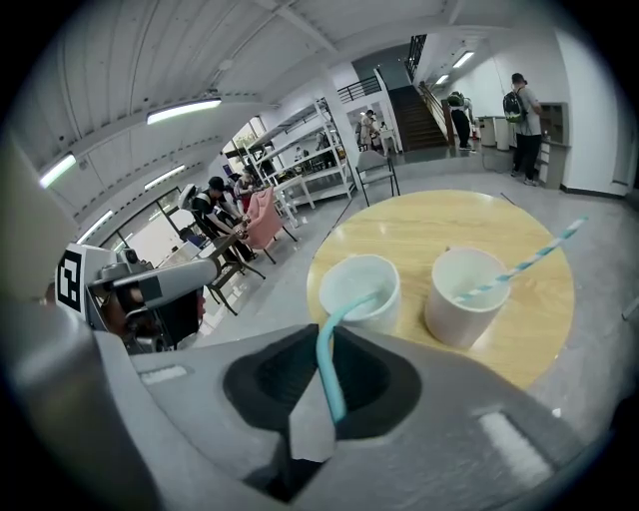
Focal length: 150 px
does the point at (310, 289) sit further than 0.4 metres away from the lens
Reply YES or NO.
NO.

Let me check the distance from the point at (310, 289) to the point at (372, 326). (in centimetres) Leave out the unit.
20.2

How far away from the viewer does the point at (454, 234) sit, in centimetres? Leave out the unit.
27.7

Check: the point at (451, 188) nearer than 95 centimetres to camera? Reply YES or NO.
NO.

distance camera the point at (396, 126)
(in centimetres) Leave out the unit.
328.2

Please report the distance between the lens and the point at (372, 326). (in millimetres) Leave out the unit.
148

